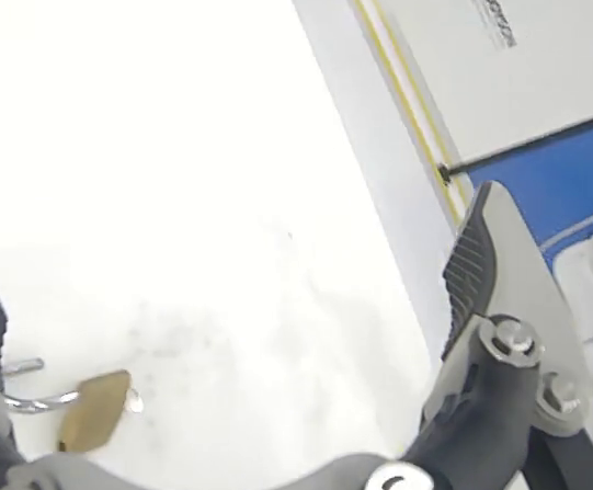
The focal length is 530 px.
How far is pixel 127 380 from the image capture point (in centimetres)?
31.1

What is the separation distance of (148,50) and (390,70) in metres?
3.021

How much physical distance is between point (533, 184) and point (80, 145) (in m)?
3.327

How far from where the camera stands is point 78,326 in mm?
314

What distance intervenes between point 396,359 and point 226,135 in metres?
0.359

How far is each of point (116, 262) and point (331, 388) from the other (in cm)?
27.4

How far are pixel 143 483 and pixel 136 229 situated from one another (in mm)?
162

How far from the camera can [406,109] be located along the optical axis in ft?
10.687

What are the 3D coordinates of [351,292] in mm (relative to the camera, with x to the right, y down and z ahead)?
(61, 52, 624)

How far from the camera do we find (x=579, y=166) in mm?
3122

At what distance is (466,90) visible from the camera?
315.3cm

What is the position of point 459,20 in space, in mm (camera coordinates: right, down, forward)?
(947, -1288, 2989)

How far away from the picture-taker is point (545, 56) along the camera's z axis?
291.3 centimetres

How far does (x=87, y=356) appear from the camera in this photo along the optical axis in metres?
0.315

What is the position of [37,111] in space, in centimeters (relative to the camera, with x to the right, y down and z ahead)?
(-17.0, -8.6, 31.8)

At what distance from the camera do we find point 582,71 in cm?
287.7

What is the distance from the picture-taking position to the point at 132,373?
1.115 feet

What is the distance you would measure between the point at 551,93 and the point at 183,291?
10.240 ft
